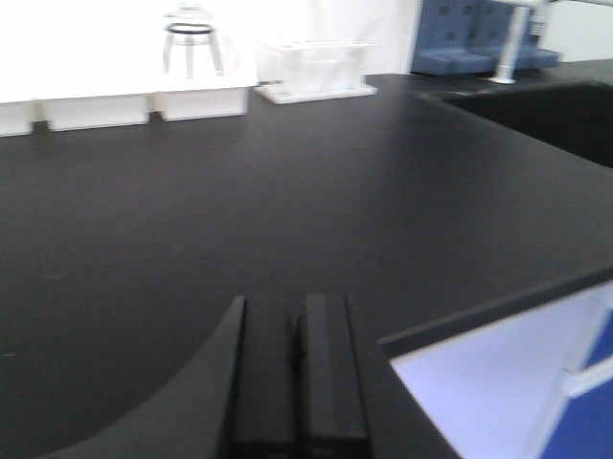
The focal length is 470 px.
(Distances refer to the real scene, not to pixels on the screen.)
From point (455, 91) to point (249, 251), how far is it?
2.475 ft

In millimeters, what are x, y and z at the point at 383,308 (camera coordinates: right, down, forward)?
(70, 79, 376)

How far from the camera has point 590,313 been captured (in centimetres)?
50.0

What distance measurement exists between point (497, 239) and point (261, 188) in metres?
0.260

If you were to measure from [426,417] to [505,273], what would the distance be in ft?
1.272

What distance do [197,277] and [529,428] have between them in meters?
0.546

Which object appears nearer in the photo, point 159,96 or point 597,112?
point 159,96

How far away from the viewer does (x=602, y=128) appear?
119.9 cm

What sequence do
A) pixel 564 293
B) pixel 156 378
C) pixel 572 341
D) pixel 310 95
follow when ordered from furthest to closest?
pixel 310 95 → pixel 572 341 → pixel 564 293 → pixel 156 378

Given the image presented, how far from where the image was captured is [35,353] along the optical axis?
12.44 inches

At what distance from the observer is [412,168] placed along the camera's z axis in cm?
62.5

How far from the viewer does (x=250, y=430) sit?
0.237 feet

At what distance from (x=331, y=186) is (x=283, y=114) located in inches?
11.52

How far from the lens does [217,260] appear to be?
42.0 centimetres

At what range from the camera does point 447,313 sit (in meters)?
0.375

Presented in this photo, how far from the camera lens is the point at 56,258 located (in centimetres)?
41.1

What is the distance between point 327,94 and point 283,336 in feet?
2.783

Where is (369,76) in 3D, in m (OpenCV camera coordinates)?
(0.173, -0.310, 1.108)

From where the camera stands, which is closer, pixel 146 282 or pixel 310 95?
pixel 146 282

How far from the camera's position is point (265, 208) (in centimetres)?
50.9

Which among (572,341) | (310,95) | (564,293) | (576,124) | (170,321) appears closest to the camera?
(170,321)

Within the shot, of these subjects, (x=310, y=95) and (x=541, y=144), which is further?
(x=310, y=95)

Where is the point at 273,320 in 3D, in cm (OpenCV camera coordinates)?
(-0.5, 2.5, 10.5)
